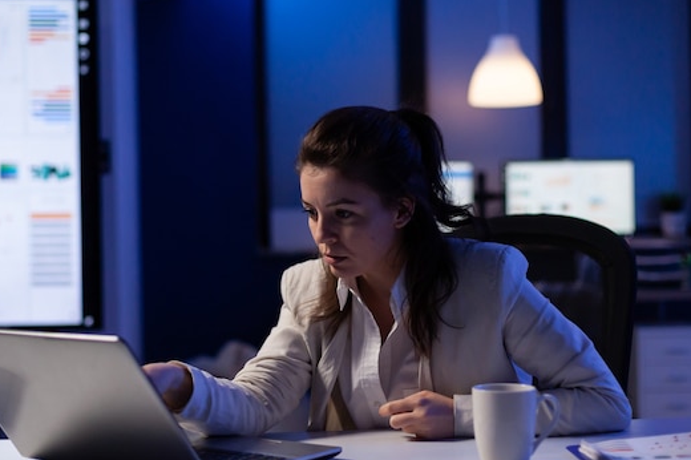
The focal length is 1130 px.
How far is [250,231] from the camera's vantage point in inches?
218

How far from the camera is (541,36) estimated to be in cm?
577

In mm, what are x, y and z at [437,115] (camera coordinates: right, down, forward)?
(473, -588, 5771)

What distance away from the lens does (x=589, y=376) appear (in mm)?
1645

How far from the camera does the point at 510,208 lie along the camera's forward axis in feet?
18.1

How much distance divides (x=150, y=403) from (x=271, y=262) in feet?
14.3

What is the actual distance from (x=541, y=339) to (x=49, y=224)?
1.63 m

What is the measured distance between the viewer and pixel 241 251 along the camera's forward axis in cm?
554

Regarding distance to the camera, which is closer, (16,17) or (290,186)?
(16,17)

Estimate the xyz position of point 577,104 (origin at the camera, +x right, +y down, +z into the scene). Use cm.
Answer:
(119, -65, 580)

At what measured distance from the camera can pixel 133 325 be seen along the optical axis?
5007 millimetres

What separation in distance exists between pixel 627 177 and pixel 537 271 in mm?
3358

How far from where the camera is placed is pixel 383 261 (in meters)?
1.82

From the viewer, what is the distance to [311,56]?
5707 millimetres

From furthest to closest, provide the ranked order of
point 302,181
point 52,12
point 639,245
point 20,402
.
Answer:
1. point 639,245
2. point 52,12
3. point 302,181
4. point 20,402

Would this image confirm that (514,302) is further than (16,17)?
No

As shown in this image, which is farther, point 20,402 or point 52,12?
point 52,12

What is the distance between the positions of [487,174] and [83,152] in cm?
319

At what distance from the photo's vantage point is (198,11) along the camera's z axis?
215 inches

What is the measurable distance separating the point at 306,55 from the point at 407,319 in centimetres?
406

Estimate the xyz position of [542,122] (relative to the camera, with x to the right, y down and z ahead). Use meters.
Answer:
(1.01, -0.55, 5.79)

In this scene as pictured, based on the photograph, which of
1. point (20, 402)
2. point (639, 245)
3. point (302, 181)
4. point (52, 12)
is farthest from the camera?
point (639, 245)

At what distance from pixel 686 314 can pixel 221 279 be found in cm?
235
